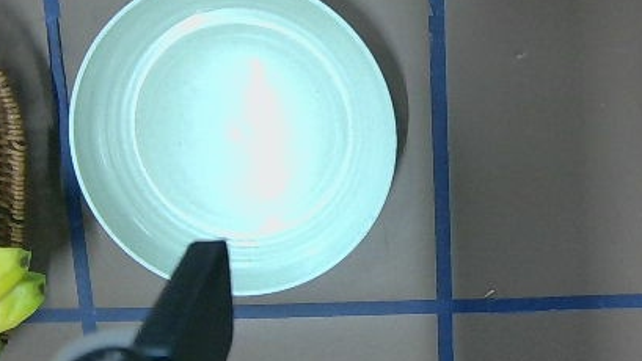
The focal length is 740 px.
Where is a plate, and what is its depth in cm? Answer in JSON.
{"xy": [233, 113], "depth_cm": 45.5}
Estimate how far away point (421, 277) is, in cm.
47.9
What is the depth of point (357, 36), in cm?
42.5
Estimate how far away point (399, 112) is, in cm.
46.0
